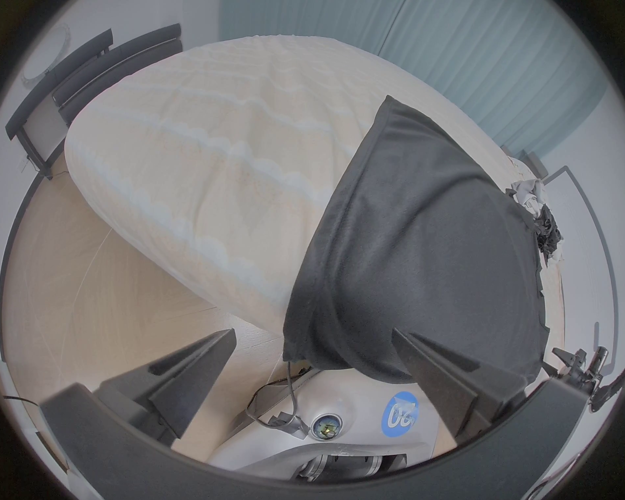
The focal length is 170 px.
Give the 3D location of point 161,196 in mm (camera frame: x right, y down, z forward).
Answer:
(-112, -39, 97)

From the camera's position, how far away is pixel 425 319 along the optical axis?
125 millimetres

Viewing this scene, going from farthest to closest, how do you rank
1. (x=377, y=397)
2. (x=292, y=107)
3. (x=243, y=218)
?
(x=377, y=397) → (x=292, y=107) → (x=243, y=218)

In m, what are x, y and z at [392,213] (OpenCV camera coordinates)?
(0.069, -0.031, 0.138)

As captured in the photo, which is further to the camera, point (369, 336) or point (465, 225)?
point (465, 225)

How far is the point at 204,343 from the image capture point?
0.221 ft

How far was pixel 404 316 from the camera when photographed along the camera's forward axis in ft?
0.396

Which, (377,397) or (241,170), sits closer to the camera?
(241,170)

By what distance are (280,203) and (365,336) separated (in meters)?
0.118

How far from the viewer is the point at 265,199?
0.377 feet

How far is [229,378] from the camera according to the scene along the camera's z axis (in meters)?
0.434

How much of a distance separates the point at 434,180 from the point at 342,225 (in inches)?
5.50

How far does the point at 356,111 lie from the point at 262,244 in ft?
0.752

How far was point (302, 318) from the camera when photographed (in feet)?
0.361

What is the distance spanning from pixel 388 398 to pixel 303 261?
32.5 cm

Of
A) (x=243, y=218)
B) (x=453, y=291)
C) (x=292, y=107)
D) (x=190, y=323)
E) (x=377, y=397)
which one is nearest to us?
(x=243, y=218)

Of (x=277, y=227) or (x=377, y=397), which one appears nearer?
(x=277, y=227)

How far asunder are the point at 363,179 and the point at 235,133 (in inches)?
4.86

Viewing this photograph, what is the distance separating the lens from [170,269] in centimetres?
13.6

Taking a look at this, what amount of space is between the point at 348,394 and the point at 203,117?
16.99 inches

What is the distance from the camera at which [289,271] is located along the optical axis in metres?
0.108

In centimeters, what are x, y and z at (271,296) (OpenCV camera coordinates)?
(-2.7, 3.1, 10.8)

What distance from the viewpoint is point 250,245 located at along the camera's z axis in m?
0.105
